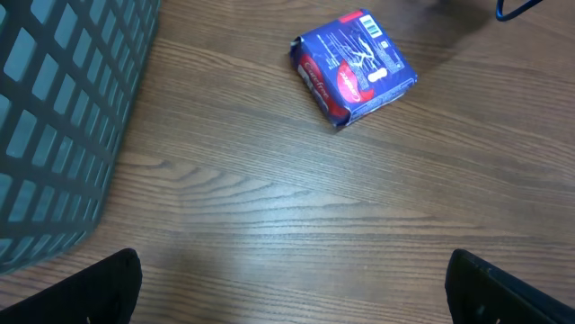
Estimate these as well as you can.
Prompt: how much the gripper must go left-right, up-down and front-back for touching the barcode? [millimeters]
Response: Right: 102 millimetres, up: 73 millimetres, forward: 358 millimetres

